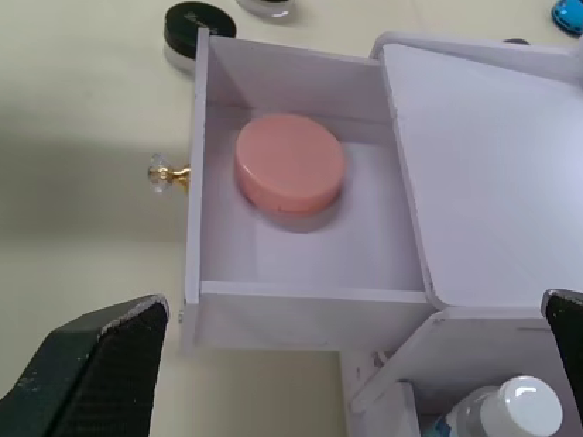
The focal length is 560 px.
Question: What's the depth of the surface at (268, 258) in this frame? Give it in cm. Return JSON.
Answer: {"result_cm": 24.6}

Question: What depth does the camera see the surface at (54, 112) at? Give it in cm. Return JSON.
Answer: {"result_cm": 36.3}

Question: Camera-to-surface at (446, 247) range? Give it in cm. Return JSON.
Answer: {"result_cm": 21.1}

Question: Which object lies further away from the lens, the surface at (301, 21) or the surface at (401, 140)? Return JSON.
Answer: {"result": "surface at (301, 21)"}

